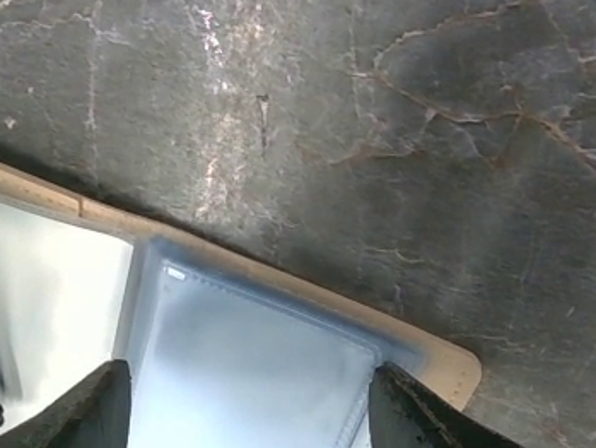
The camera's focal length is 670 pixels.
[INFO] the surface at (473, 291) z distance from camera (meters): 0.147
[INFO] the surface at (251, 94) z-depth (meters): 0.146
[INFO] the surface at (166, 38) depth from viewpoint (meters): 0.147
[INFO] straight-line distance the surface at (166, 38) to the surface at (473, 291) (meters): 0.086
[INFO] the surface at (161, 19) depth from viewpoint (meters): 0.146
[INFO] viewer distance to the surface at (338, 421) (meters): 0.157
